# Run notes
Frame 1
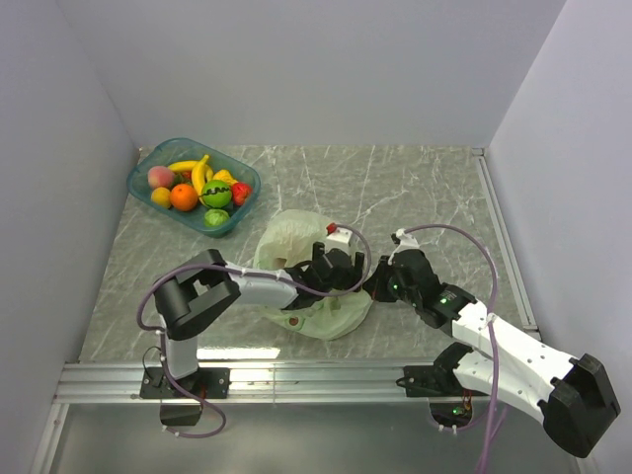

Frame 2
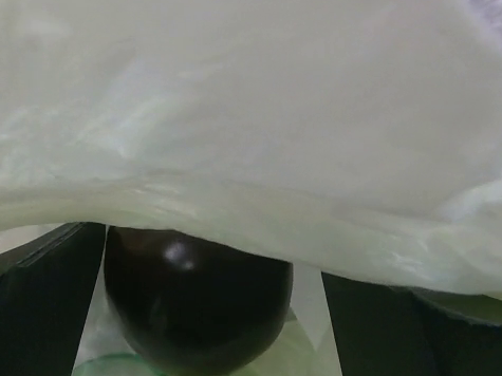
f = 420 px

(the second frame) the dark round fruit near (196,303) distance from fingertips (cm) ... 3
